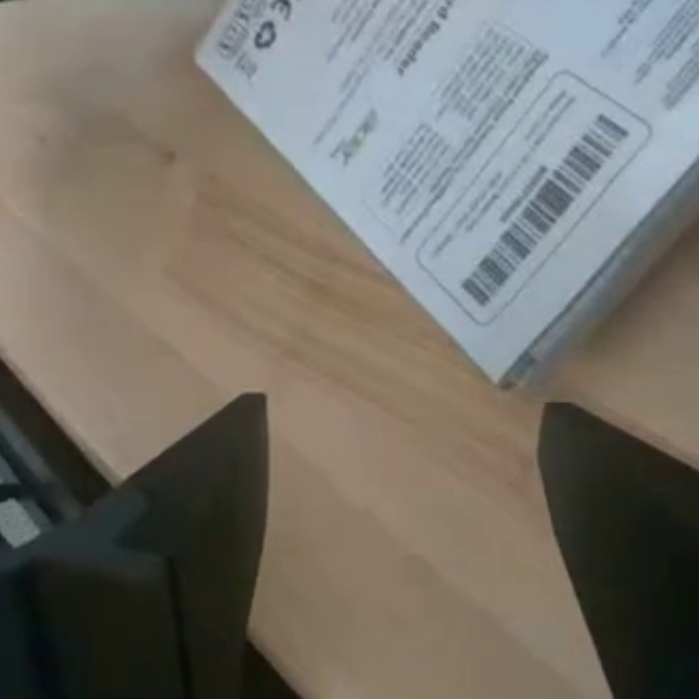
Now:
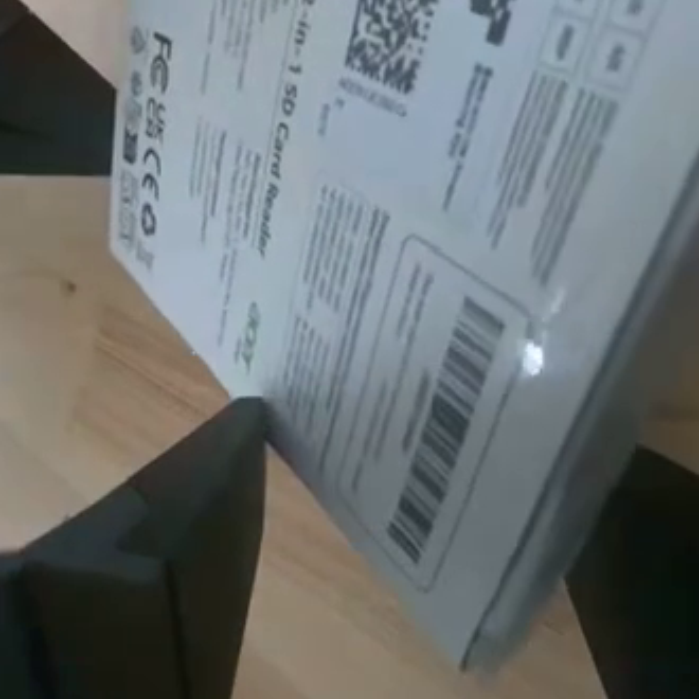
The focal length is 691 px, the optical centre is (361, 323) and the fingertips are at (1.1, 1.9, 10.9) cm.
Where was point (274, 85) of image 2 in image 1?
out of view
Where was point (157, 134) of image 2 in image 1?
out of view
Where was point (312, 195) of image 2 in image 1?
[475, 35]
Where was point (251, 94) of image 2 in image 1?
out of view
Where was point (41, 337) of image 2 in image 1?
[137, 200]
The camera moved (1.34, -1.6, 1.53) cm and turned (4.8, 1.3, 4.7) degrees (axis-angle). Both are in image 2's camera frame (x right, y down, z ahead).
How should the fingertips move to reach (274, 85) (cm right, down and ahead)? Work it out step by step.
Match in image 1: out of view, so can't triangulate
Estimated depth ≈ 9.3 cm
Right of the camera = (x − centre x) × depth / focal length = (274 − 361) × 9.3 / 691 = -1.2 cm
Down from the camera = (y − centre y) × depth / focal length = (85 − 323) × 9.3 / 691 = -3.2 cm
From the fingertips = (right, down, depth) − fingertips = (-1.2, -3.2, 9.3) − (1.1, 1.9, 10.9) = (-2.3, -5.1, -1.6) cm
Between the fingers? no
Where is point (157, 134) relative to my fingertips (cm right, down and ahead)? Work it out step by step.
Match in image 1: out of view, so can't triangulate
Estimated depth ≈ 12.0 cm
Right of the camera = (x − centre x) × depth / focal length = (157 − 361) × 12.0 / 691 = -3.5 cm
Down from the camera = (y − centre y) × depth / focal length = (134 − 323) × 12.0 / 691 = -3.3 cm
From the fingertips = (right, down, depth) − fingertips = (-3.5, -3.3, 12.0) − (1.1, 1.9, 10.9) = (-4.6, -5.2, 1.1) cm
Between the fingers? no
